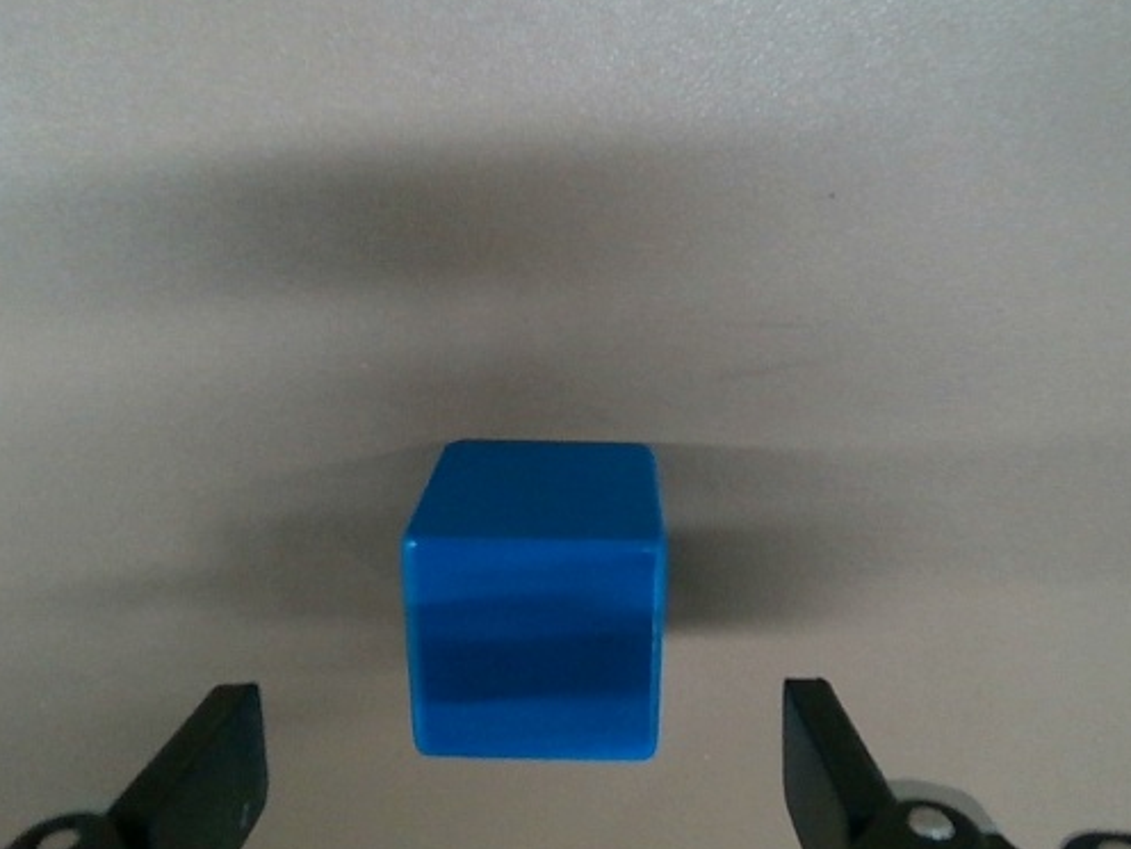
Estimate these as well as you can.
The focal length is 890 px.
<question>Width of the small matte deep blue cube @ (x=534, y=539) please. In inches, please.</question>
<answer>About 2.0 inches</answer>
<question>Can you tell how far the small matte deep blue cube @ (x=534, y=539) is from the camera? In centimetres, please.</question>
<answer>About 16.8 centimetres</answer>
